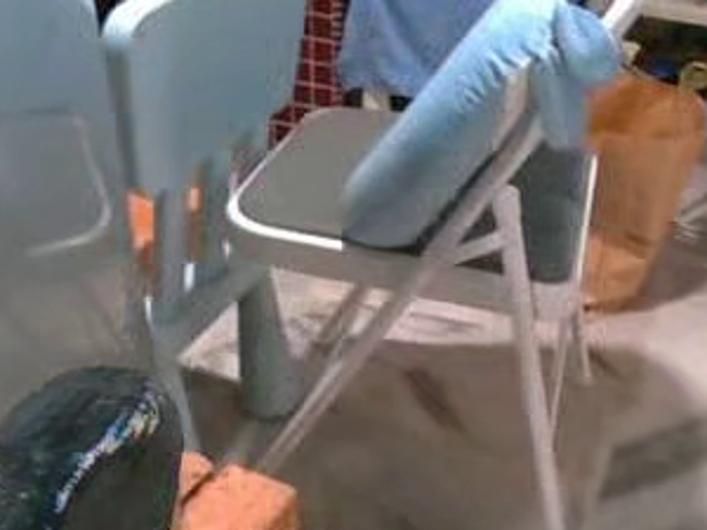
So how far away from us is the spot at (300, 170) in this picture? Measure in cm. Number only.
112.2
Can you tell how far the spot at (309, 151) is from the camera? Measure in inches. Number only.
46.0
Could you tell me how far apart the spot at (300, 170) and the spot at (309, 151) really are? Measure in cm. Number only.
5.4
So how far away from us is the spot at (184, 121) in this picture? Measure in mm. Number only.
967
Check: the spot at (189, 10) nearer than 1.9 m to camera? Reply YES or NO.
YES
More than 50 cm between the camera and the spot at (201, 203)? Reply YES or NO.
YES
